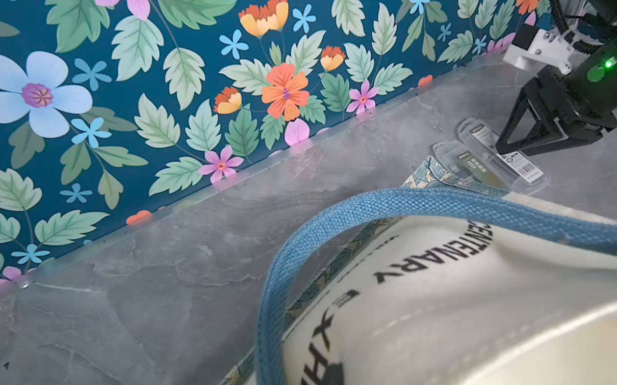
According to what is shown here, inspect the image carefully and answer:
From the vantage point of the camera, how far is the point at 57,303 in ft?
1.490

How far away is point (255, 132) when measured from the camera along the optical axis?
1.677ft

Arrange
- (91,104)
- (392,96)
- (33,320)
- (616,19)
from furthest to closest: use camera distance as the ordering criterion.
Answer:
(392,96), (33,320), (91,104), (616,19)

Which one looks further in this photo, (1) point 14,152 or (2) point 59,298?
(2) point 59,298

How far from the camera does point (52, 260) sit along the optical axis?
0.498 meters

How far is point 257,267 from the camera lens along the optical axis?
0.427 m

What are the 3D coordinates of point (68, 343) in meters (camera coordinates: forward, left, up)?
(0.418, 0.259, -0.155)

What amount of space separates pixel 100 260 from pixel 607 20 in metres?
0.621

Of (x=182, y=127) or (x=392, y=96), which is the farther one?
(x=392, y=96)

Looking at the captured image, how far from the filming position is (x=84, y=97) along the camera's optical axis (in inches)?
16.00

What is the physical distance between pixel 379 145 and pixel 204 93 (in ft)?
0.821

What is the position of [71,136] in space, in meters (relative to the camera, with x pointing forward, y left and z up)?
(0.425, 0.261, 0.060)

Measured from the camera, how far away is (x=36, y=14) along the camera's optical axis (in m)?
0.347

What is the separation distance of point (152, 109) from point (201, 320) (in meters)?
0.240

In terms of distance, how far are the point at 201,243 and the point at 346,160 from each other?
8.83 inches

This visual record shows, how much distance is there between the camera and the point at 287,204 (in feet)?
1.574

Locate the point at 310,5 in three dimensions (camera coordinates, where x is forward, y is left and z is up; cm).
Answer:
(43.3, -0.5, 22.1)

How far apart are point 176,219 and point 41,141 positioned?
0.163 meters

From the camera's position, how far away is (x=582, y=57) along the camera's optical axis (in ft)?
1.119

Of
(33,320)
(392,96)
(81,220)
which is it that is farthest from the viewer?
(392,96)

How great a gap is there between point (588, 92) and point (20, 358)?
2.145 ft

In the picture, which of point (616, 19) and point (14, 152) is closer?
point (616, 19)

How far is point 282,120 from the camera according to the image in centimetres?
51.7
